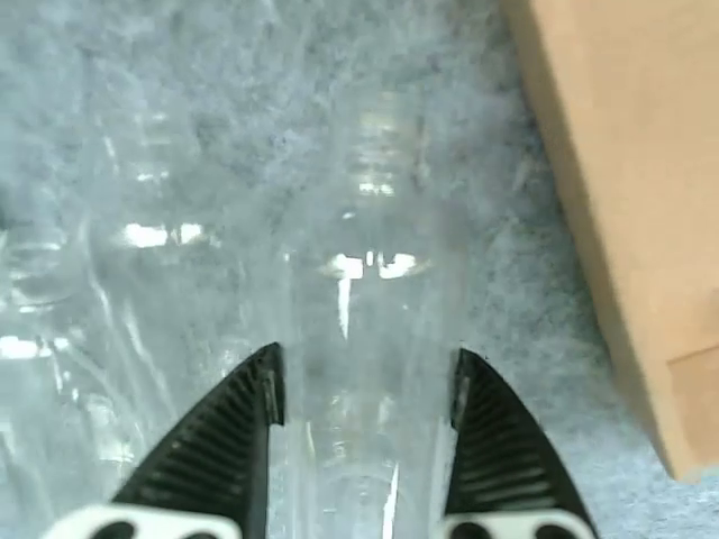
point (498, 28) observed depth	11.0 cm.
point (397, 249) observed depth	13.3 cm.
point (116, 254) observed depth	14.4 cm.
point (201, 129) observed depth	12.4 cm.
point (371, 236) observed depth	13.1 cm.
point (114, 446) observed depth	19.0 cm.
